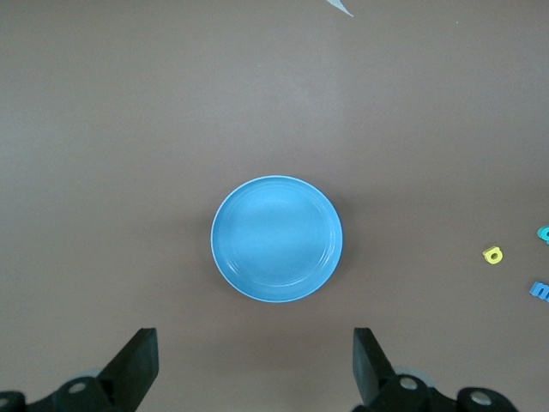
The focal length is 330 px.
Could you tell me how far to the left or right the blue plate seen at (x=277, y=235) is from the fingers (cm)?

right by 1.0 centimetres

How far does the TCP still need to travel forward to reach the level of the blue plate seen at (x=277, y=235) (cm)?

35.1 centimetres

